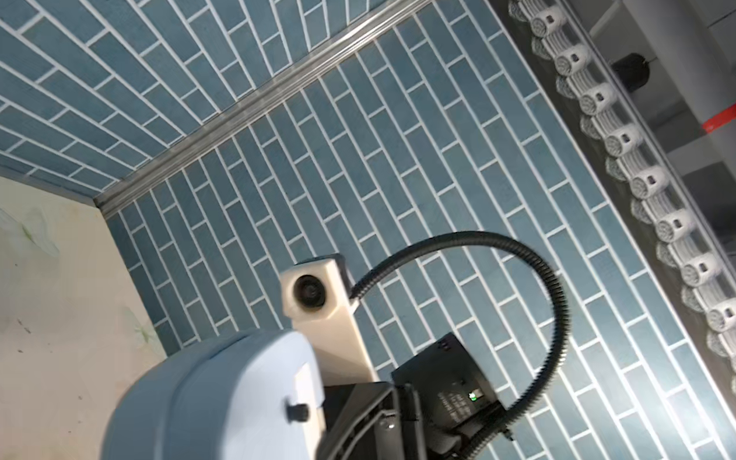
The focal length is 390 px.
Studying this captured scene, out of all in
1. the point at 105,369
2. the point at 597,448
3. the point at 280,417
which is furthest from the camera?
the point at 597,448

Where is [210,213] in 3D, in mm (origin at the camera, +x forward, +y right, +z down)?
(737, -311, -29)

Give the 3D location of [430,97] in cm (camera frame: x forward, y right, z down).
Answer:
(75.9, 10.4, -21.6)

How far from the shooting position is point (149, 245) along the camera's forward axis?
728 mm

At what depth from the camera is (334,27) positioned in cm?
75.1

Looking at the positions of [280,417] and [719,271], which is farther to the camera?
[719,271]

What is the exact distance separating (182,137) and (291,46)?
0.263 m

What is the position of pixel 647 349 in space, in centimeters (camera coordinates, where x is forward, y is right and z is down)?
(71.3, 45.7, 19.1)

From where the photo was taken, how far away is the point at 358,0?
727 millimetres

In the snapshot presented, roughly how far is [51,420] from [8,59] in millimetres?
397

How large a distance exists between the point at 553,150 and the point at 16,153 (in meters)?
0.860

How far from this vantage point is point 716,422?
70.2cm

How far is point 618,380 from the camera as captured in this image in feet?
2.323

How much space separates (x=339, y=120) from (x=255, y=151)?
6.58 inches

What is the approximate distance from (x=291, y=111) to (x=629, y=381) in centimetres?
73.6

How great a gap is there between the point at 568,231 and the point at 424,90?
339 millimetres

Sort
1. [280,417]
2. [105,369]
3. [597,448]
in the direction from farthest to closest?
[597,448] > [105,369] > [280,417]

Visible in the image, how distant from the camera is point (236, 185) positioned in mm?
743

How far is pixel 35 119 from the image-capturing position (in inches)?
19.85

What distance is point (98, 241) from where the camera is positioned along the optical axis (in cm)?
64.3

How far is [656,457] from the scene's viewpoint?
27.43 inches
